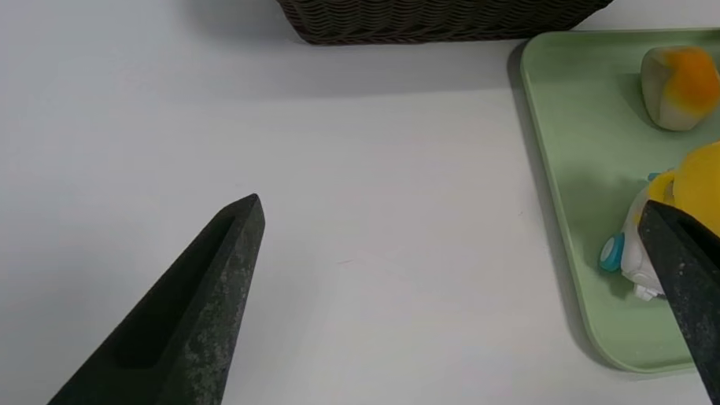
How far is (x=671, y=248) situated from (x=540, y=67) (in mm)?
322

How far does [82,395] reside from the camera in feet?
0.237

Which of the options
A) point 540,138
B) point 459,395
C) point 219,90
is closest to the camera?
point 459,395

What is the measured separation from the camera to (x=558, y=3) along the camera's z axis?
354 mm

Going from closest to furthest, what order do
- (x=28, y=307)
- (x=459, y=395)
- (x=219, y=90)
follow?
1. (x=459, y=395)
2. (x=28, y=307)
3. (x=219, y=90)

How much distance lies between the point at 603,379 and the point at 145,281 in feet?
0.959

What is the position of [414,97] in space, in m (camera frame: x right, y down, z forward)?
(0.042, -0.080, 0.387)

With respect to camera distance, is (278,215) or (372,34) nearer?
(278,215)

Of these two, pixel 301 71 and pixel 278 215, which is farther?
pixel 301 71

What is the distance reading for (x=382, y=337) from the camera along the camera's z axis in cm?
30.9

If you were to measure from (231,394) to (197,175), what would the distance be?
5.80 inches

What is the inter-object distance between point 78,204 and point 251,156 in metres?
0.114

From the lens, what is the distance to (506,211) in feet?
1.136

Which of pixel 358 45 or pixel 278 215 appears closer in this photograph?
pixel 278 215

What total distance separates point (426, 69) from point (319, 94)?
0.086 m

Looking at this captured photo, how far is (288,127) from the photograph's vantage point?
1.230 ft

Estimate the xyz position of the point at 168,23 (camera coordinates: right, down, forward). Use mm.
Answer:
(-147, -139, 416)

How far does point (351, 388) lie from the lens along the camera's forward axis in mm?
296

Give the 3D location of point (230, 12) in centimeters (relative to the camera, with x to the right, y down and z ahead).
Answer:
(-10.1, -15.1, 42.1)

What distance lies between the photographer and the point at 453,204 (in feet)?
1.142

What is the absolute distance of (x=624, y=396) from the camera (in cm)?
29.1

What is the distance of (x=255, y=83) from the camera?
1.284 feet

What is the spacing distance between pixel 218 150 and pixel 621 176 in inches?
11.42
